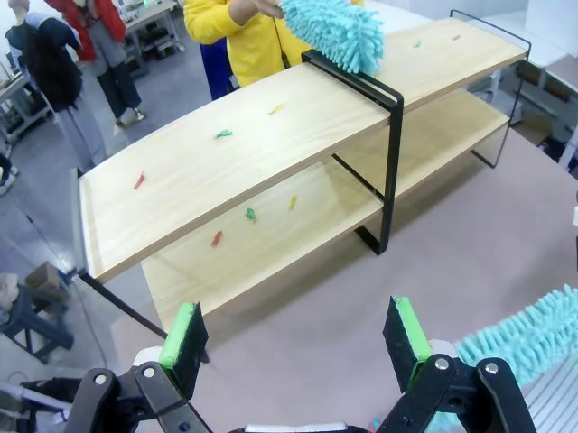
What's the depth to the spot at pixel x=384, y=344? 21.3 inches from the camera.
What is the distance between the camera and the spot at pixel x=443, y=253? Looks like 24.5 inches.
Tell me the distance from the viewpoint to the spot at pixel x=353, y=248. The camera is 26.3 inches from the spot at pixel x=353, y=248.
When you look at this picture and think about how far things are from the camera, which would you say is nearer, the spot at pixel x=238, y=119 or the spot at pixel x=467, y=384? The spot at pixel x=467, y=384 is the nearer one.
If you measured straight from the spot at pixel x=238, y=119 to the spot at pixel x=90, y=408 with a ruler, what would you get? 15.6 inches or so.
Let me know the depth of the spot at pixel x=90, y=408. Approximately 2.8 inches.
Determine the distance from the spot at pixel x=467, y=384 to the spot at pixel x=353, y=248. I'd say 23.2 inches.
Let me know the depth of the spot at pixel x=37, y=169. Estimated at 109.5 inches.
